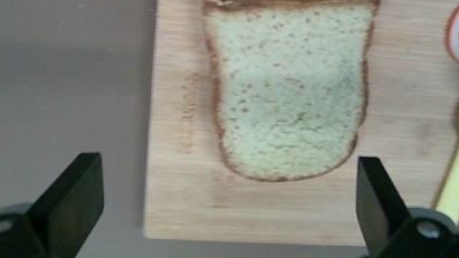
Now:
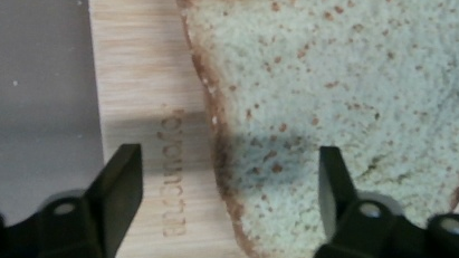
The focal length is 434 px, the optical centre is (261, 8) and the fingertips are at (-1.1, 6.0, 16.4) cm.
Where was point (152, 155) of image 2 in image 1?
[177, 99]
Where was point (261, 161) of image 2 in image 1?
[236, 104]
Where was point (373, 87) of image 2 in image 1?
[299, 69]
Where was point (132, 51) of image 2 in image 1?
[176, 37]
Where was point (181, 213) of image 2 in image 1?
[189, 139]
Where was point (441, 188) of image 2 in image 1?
[341, 138]
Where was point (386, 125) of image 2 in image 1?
[307, 93]
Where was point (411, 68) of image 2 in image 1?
[320, 61]
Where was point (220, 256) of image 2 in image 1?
[209, 172]
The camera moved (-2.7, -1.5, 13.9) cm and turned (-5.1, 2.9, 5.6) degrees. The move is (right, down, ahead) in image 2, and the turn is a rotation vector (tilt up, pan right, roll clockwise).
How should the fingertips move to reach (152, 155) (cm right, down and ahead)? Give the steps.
In image 1: (177, 99)
Lens distortion: small
Corrected for the turn = (177, 99) rotated by (5.1, -2.9, -5.6) degrees = (163, 69)
Disparity in y = 69 − 155 = -86 px
Pixels from centre = 69 − 8 = 61 px
Depth = (focal length × move down − pixels from centre × move ahead) ÷ disparity = (434 × (-1.5) − 61 × 13.9) ÷ (-86) = (-651 − 847.9) ÷ (-86) = -1498.9 ÷ (-86) = 17.4 cm
Right of the camera = (x − centre x) × depth ÷ focal length = (152 − 261) × 17.4 ÷ 434 = -4.4 cm
Down from the camera = (y − centre y) × depth ÷ focal length = (155 − 8) × 17.4 ÷ 434 = 5.9 cm
Offset = (right, down, depth) − fingertips = (-4.4, 5.9, 17.4) − (-1.1, 6.0, 16.4) = (-3.3, -0.1, 1.0) cm
Between the fingers? maybe
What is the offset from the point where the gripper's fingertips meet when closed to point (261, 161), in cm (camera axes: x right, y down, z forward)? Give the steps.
In image 1: (236, 104)
Lens distortion: small
Corrected for the turn = (236, 104) rotated by (5.1, -2.9, -5.6) degrees = (222, 67)
Disparity in y = 67 − 161 = -94 px
Pixels from centre = 67 − 8 = 59 px
Depth = (focal length × move down − pixels from centre × move ahead) ÷ disparity = (434 × (-1.5) − 59 × 13.9) ÷ (-94) = (-651 − 820.1) ÷ (-94) = -1471.1 ÷ (-94) = 15.6 cm
Right of the camera = (x − centre x) × depth ÷ focal length = (261 − 261) × 15.6 ÷ 434 = 0.0 cm
Down from the camera = (y − centre y) × depth ÷ focal length = (161 − 8) × 15.6 ÷ 434 = 5.5 cm
Offset = (right, down, depth) − fingertips = (0.0, 5.5, 15.6) − (-1.1, 6.0, 16.4) = (1.1, -0.5, -0.8) cm
Between the fingers? yes
